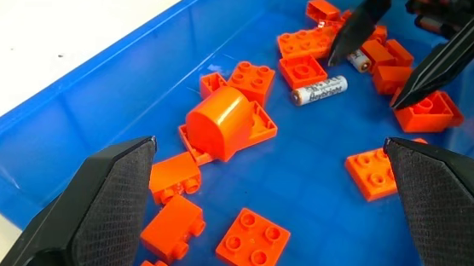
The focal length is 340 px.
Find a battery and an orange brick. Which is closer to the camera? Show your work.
Battery: at (332, 86), depth: about 26.3 cm
Orange brick: at (252, 245), depth: about 17.7 cm
Comparison: 17.7 < 26.3
Closer to the camera: orange brick
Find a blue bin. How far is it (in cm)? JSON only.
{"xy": [136, 90], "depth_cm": 23.4}
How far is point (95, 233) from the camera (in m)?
0.063
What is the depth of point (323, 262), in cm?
18.1
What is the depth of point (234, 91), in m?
0.205
